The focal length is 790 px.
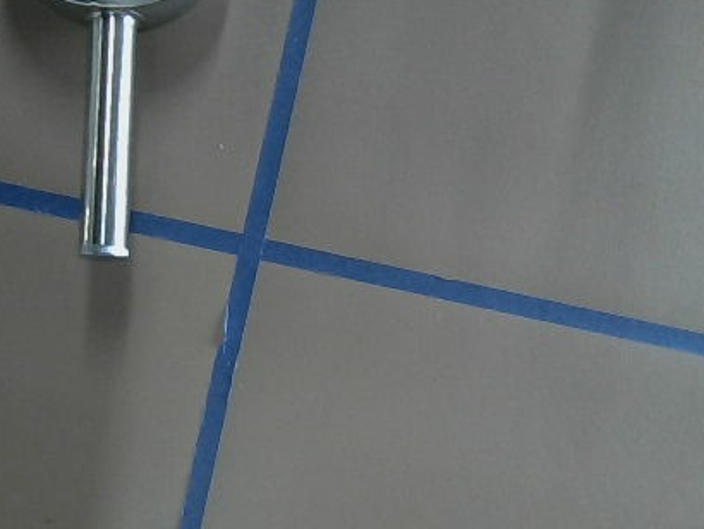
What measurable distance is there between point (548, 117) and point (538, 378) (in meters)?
0.119

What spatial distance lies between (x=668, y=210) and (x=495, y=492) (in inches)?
6.00

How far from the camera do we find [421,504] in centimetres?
36.2

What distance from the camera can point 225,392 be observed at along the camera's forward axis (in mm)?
350

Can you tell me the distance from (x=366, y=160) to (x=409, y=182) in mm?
22

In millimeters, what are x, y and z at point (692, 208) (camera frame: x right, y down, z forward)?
(157, -26, 381)

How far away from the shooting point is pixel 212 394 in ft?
1.146

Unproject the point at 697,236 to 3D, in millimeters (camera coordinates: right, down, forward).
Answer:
(160, -13, 381)

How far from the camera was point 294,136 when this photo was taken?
35.6 centimetres

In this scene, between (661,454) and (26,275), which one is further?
(661,454)

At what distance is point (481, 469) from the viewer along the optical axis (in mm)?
366

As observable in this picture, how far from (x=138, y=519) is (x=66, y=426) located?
5.2 cm

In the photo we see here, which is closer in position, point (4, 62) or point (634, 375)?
point (4, 62)

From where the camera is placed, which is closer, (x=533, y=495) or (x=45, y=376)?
(x=45, y=376)

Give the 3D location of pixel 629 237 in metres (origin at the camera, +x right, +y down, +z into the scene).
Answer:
(0.127, -0.012, 0.377)

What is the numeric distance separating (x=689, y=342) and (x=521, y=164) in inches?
4.52

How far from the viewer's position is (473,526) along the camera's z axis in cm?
36.5

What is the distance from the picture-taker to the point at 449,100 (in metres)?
0.366

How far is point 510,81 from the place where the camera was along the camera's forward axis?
1.214ft

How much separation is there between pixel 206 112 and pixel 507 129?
13.6 centimetres

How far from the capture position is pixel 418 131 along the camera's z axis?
0.364m
